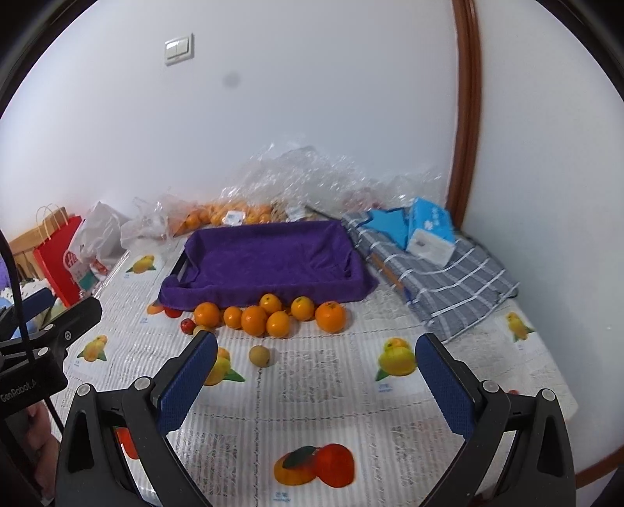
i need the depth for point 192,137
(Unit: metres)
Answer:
It's 0.529 metres away.
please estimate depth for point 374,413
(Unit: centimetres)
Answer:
The camera is 22.7 centimetres from point 374,413.
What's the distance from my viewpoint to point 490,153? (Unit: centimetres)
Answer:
It's roughly 47.4 centimetres from the lens.
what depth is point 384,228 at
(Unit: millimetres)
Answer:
It's about 480 millimetres away.
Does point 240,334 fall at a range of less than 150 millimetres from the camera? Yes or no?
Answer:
No.
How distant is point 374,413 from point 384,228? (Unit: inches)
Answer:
About 14.1 inches, straight-line.
